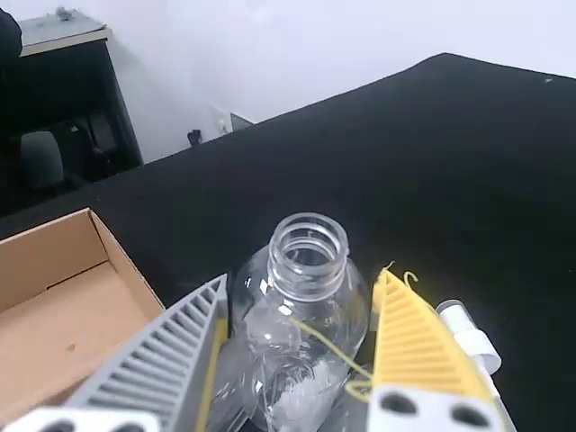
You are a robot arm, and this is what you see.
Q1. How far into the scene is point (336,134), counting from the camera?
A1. about 519 mm

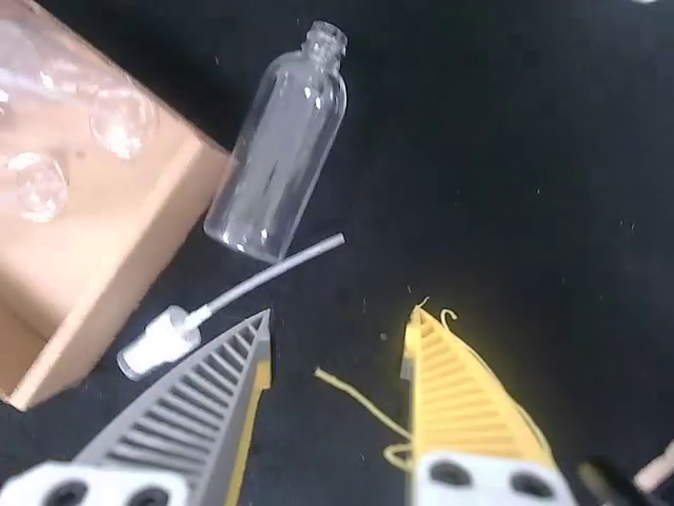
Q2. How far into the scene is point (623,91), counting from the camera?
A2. about 238 mm

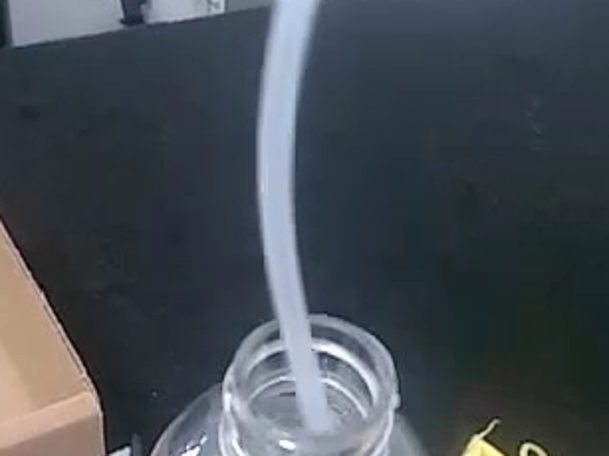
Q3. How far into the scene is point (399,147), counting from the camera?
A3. about 431 mm

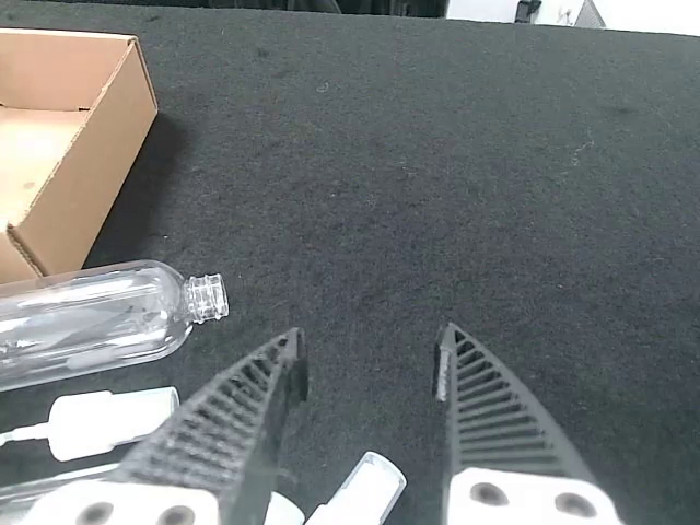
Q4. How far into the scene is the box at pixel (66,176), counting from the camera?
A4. about 220 mm

